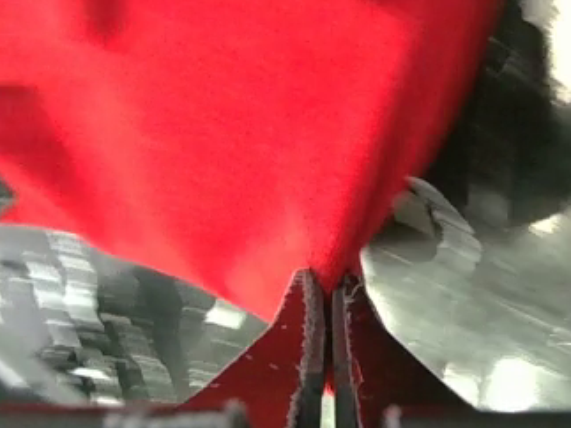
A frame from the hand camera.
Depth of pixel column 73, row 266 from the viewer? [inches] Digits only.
14.3
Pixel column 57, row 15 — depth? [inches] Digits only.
9.8
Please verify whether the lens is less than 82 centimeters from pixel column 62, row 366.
Yes
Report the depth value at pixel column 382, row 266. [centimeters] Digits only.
21.0
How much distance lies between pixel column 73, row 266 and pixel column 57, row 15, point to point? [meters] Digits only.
0.153
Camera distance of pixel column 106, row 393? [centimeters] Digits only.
39.6
